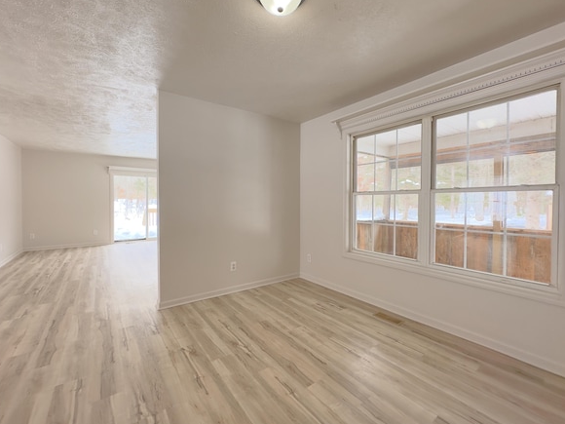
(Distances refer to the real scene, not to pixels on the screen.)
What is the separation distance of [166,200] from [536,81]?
11.5 ft

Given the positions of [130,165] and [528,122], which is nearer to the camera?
[528,122]

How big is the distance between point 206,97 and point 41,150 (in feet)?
18.8

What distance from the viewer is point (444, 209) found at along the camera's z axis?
2549mm

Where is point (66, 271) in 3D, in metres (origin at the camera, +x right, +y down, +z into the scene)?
(-3.74, 1.02, 4.39)

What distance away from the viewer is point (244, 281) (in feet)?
11.7

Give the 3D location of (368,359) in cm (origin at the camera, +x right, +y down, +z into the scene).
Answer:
(68, 115, 203)

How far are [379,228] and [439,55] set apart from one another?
74.3 inches

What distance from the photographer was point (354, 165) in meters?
3.41

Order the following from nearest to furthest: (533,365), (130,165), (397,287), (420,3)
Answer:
1. (420,3)
2. (533,365)
3. (397,287)
4. (130,165)

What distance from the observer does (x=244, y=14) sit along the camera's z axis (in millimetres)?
1639

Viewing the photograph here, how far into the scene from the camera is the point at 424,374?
1.85m

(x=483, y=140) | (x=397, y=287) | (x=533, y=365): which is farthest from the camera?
(x=397, y=287)

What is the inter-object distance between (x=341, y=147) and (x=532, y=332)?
256 cm

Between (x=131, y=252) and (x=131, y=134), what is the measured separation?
2781 mm

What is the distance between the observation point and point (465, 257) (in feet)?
8.06

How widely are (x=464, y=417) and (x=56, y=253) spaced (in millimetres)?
7485

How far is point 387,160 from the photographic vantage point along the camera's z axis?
121 inches

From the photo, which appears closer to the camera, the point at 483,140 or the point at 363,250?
the point at 483,140

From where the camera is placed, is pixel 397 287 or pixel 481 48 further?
pixel 397 287

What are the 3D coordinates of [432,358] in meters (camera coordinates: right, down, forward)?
(1.18, 1.15, 2.04)

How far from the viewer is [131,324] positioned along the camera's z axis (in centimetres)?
256

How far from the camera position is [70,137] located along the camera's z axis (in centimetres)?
489
